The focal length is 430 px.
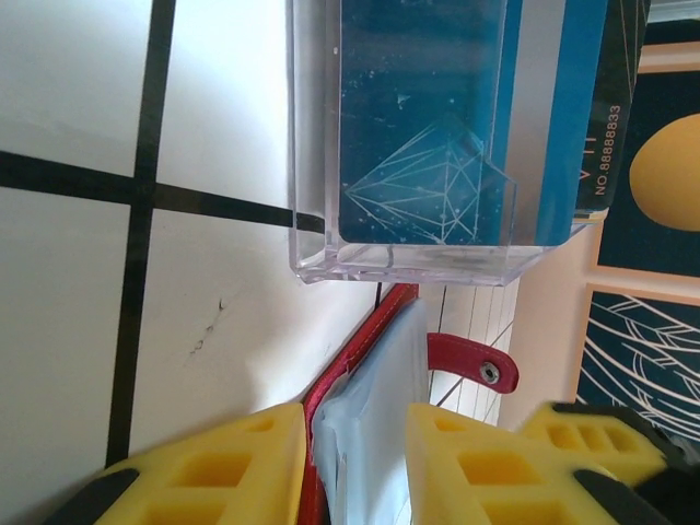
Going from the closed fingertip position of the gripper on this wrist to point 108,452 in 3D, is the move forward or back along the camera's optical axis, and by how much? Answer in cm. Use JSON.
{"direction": "back", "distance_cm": 2.9}

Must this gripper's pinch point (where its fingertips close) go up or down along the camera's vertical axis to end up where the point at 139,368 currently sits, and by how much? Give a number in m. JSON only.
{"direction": "up", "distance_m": 0.018}

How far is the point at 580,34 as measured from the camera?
88mm

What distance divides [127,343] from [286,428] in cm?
3.1

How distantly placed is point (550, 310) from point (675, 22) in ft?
1.576

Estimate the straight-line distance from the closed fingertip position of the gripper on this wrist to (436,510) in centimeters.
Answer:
3.2

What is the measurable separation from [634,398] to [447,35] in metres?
0.771

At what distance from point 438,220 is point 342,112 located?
3.2 cm

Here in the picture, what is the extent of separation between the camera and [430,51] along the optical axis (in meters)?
0.089

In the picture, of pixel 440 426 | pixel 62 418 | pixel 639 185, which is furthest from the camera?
pixel 639 185

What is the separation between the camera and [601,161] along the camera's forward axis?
0.410ft

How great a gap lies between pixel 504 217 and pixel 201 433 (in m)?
0.077

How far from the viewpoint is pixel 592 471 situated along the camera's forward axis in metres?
0.063

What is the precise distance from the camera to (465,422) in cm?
7.9

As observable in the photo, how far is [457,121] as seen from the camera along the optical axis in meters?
0.093

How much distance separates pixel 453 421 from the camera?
0.080m

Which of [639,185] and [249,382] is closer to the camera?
[249,382]

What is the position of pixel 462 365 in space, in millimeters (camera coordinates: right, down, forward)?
(52, 46, 196)

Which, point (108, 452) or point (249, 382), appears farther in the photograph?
point (249, 382)

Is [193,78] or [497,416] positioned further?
[497,416]

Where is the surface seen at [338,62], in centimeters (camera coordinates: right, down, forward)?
(-0.2, -4.3, 9.2)

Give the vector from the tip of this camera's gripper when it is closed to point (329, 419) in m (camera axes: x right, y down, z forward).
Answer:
(-0.006, 0.007, 0.022)

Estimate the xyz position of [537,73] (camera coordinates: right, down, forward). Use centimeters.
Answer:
(4.0, -4.0, 9.0)

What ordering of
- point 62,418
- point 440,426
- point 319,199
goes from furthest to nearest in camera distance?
point 319,199
point 440,426
point 62,418

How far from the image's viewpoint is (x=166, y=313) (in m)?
0.071

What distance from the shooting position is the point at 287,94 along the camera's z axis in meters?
0.091

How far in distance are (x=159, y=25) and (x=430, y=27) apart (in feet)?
0.174
